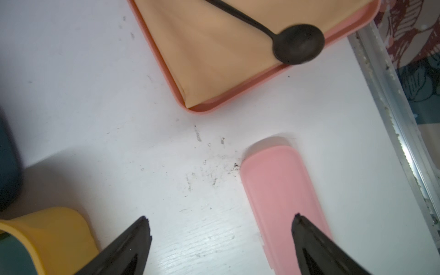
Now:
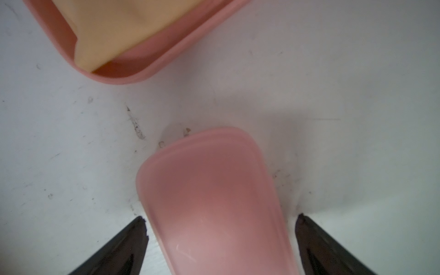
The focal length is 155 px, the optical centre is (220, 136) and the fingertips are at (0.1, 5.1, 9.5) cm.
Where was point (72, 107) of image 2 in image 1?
[167, 122]
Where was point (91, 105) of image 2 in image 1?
[177, 122]
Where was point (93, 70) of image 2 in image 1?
[189, 107]
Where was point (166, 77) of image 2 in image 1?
[217, 112]
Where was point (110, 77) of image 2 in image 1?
[195, 111]
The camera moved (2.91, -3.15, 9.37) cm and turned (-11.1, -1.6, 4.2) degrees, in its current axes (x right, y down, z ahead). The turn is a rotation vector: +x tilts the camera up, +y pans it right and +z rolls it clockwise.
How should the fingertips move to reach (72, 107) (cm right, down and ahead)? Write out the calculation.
Same point in image 1: (167, 122)
Lens distortion: small
With the camera's turn undone = (167, 122) rotated by (11.1, 1.6, -4.2) degrees = (168, 95)
Shift in x = 168 - 72 = 96 px
Pixels from centre = 168 - 220 = -52 px
Depth = (focal length · move right - pixels from centre · move ahead) / shift = (155 · 2.91 - (-52) · 9.37) / 96 = (451.05 - (-487.24)) / 96 = 938.29 / 96 = 9.8 cm
Right of the camera = (x - centre x) · depth / focal length = (72 - 220) · 9.8 / 155 = -9.4 cm
Down from the camera = (y - centre y) · depth / focal length = (107 - 136) · 9.8 / 155 = -1.8 cm
From the fingertips = (right, down, depth) - fingertips = (-9.4, -1.8, 9.8) - (0.1, 5.1, 9.5) = (-9.5, -6.9, 0.3) cm
Between the fingers? no
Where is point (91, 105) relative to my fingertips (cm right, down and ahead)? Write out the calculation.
Same point in image 1: (177, 122)
Lens distortion: small
With the camera's turn undone = (177, 122) rotated by (11.1, 1.6, -4.2) degrees = (178, 94)
Shift in x = 178 - 91 = 87 px
Pixels from centre = 178 - 220 = -42 px
Depth = (focal length · move right - pixels from centre · move ahead) / shift = (155 · 2.91 - (-42) · 9.37) / 87 = (451.05 - (-393.54)) / 87 = 844.59 / 87 = 9.7 cm
Right of the camera = (x - centre x) · depth / focal length = (91 - 220) · 9.7 / 155 = -8.1 cm
Down from the camera = (y - centre y) · depth / focal length = (105 - 136) · 9.7 / 155 = -1.9 cm
From the fingertips = (right, down, depth) - fingertips = (-8.1, -1.9, 9.7) - (0.1, 5.1, 9.5) = (-8.2, -7.0, 0.2) cm
Between the fingers? no
